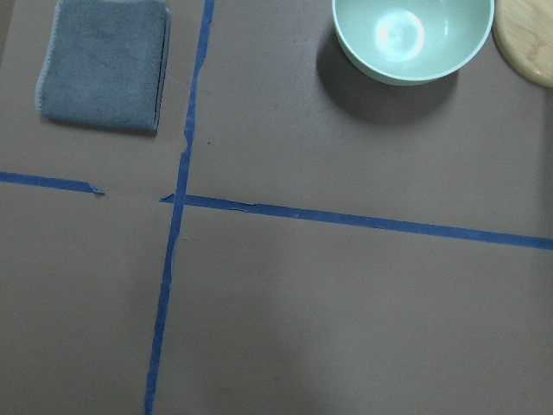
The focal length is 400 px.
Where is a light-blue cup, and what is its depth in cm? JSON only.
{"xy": [402, 42], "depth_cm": 38.5}
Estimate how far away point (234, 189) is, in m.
0.384
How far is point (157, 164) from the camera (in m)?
0.388
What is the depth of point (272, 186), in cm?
38.3
